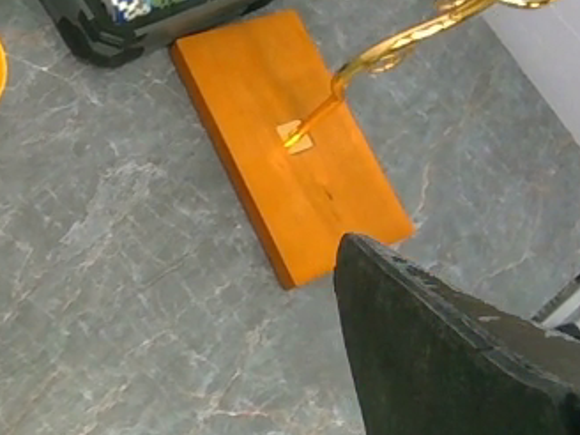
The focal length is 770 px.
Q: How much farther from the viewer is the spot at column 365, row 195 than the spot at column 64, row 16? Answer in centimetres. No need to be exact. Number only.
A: 10
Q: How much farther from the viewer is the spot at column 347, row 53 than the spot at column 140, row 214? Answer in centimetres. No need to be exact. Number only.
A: 16
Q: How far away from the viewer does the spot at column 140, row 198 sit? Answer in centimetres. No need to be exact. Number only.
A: 55
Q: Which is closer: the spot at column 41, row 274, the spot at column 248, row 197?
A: spot at column 41, row 274
